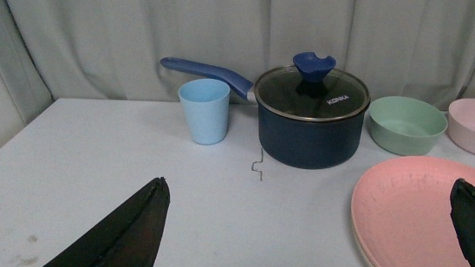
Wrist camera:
Q1. Please report the left/right offset of the pink plate at (405, 232) from the gripper. A rough figure will do.
A1. My estimate is 6 inches to the right.

Q2. How much approach distance remains between the fingertips and the pink plate at (405, 232)? A rough figure will do.
A2. Estimated 8 inches.

Q3. What is the up/down distance the TCP must travel in the tool frame to align with the pink plate at (405, 232)? A rough figure will do.
A3. That's 10 inches down, gripper frame.

